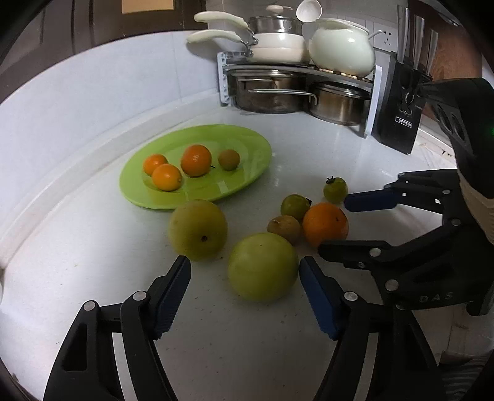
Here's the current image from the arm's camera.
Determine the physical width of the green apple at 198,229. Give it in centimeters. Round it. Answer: ~5 centimeters.
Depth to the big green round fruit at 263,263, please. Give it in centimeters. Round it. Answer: ~11 centimeters.
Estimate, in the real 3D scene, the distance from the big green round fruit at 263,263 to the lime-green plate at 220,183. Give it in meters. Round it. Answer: ~0.13 meters.
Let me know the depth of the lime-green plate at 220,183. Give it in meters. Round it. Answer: ~0.22 meters.
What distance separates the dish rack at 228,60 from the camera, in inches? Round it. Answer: ~16 inches.
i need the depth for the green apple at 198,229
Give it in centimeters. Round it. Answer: ~13 centimeters.
